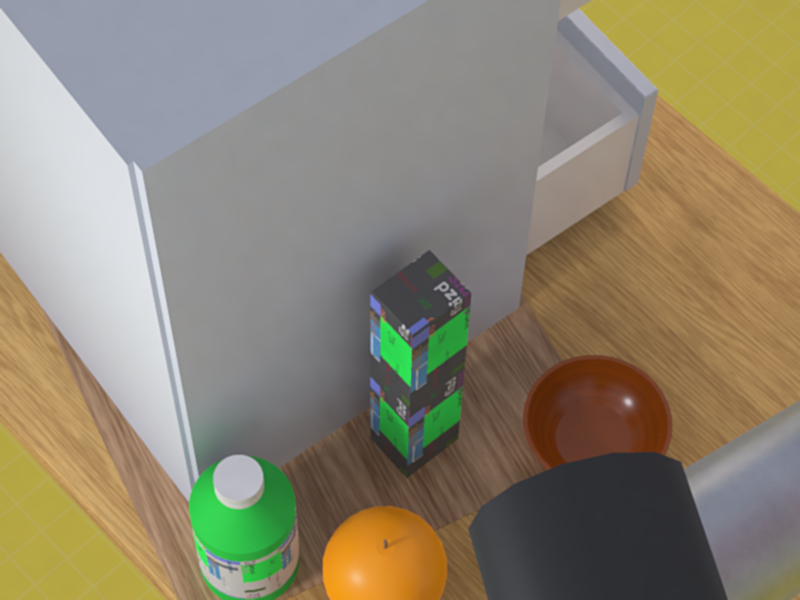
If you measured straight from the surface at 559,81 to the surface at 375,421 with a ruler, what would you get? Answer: 0.28 m.
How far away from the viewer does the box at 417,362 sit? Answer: 1.21 m.
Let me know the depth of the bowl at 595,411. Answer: 1.37 m.
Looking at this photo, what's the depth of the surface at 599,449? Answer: 1.36 m.
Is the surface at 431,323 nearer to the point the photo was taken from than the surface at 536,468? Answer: Yep.
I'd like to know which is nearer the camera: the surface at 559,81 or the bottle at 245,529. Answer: The bottle at 245,529.
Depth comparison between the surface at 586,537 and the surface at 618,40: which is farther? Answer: The surface at 618,40.
